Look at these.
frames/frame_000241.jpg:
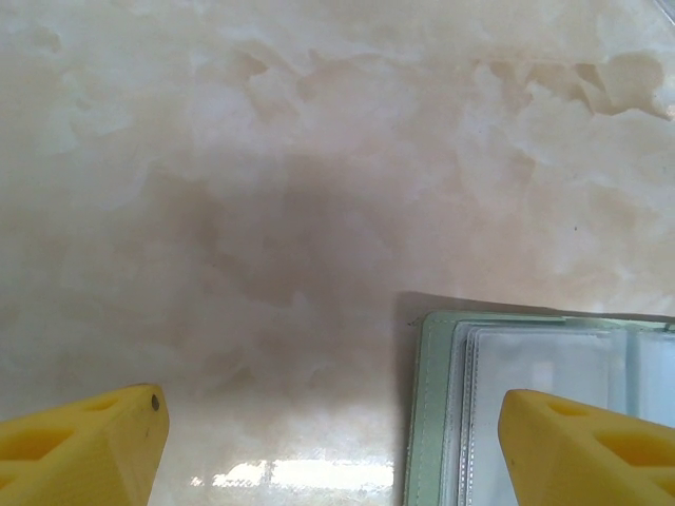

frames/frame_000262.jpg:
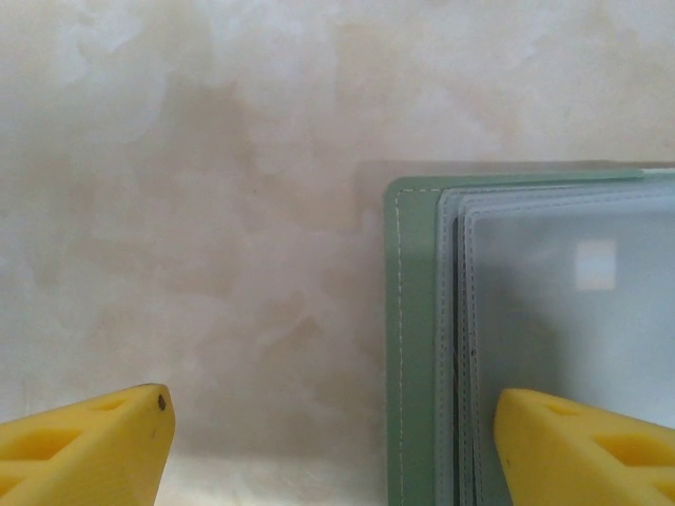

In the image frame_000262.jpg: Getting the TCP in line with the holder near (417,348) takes 0.8 in to the right and 0.2 in up.
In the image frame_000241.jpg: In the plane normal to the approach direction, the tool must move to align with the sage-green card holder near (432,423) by 1.3 in to the right and 1.6 in down.
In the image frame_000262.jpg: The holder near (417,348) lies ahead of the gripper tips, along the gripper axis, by 0.5 in.
